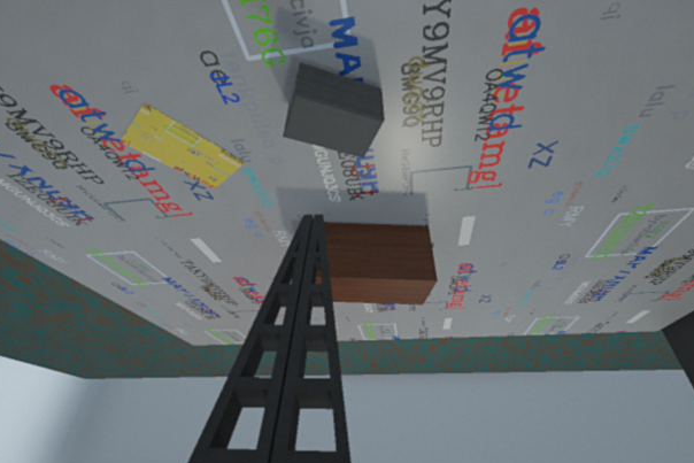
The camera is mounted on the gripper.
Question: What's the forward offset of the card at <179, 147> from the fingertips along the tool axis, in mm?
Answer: About 139 millimetres.

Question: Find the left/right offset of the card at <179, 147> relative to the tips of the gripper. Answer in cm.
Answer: Roughly 12.9 centimetres to the left for the card at <179, 147>.

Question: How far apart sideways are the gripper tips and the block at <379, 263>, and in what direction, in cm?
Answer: 4.6 centimetres to the right or so.

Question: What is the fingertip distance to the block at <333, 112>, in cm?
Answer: roughly 8.9 centimetres

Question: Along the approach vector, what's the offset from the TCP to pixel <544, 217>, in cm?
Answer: Roughly 17.1 centimetres ahead of the tips.

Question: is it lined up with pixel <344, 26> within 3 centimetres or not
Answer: No.

